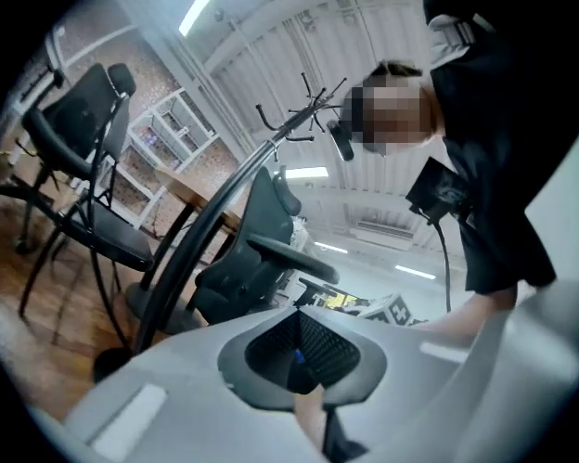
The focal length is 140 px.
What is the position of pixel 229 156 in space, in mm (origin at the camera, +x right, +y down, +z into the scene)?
(-1326, -1667, 2767)

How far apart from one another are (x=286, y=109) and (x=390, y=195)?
263.3cm

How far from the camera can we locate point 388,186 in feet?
7.52

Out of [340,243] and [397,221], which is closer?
[397,221]

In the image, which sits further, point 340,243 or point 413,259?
point 340,243

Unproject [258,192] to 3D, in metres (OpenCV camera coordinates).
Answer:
(-0.134, -0.168, 0.583)

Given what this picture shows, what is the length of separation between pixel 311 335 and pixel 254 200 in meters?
0.54

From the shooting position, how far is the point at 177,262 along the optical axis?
0.28 m

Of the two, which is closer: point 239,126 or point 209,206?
point 209,206

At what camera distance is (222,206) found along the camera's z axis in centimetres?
35.0

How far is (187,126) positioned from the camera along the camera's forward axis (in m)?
1.73

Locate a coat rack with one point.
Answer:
[307,107]

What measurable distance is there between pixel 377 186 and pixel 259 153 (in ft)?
9.25

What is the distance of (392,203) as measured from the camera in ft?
8.06

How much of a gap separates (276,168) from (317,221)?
2.12 meters

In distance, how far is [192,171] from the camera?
223.5 centimetres

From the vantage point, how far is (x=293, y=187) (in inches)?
147.56

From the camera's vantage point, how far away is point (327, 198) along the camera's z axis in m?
3.31
